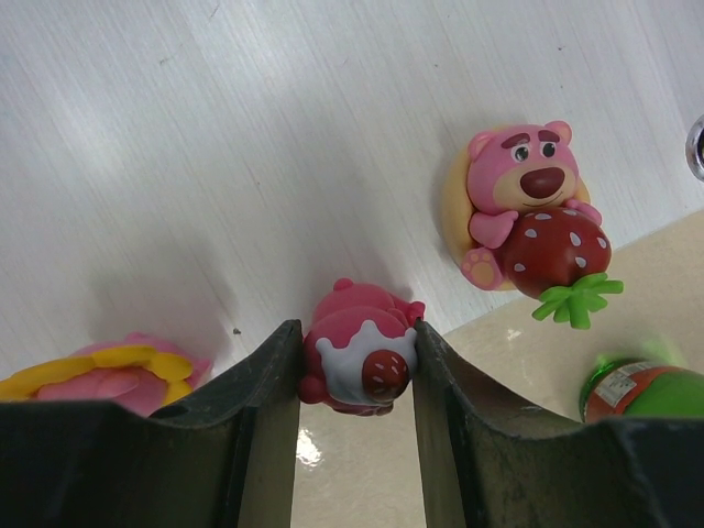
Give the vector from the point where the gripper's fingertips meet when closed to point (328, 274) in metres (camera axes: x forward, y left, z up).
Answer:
(0.024, 0.012, 0.016)

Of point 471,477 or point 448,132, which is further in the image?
point 448,132

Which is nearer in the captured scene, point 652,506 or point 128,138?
point 652,506

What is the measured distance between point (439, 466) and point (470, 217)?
9.3 cm

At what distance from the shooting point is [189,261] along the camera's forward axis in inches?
6.67

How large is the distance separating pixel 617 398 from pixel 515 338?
0.191 feet

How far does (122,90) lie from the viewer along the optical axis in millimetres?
160

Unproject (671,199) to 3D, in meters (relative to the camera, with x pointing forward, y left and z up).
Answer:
(0.176, -0.128, 0.029)

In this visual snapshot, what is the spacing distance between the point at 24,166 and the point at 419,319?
15.8 centimetres

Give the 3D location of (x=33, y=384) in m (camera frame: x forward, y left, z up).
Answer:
(0.119, 0.091, -0.032)

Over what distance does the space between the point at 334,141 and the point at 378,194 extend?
0.086 feet

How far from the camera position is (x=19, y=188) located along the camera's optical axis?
163mm

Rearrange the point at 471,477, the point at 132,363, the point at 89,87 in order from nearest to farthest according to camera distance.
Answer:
the point at 471,477 → the point at 132,363 → the point at 89,87

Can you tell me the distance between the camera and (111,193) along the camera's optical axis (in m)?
0.164

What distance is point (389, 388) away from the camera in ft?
0.383

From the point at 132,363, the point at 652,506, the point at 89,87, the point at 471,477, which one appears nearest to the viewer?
the point at 652,506

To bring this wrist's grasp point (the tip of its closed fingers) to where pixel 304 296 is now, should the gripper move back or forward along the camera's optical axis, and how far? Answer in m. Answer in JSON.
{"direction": "forward", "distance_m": 0.024}

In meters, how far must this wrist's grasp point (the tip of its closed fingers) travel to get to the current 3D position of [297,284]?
0.036

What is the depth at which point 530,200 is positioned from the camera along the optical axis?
13.9cm

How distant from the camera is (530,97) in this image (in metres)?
0.168

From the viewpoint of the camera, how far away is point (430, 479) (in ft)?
0.308

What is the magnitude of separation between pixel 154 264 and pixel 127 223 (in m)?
0.019

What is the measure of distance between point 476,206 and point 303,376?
8.3cm

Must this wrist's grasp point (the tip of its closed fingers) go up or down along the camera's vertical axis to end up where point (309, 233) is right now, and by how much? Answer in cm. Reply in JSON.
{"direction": "up", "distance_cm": 3.2}

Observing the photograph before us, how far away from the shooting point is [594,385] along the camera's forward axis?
0.807ft

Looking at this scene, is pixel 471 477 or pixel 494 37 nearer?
pixel 471 477

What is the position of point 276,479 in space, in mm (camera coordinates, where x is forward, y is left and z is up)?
(88, 17, -43)
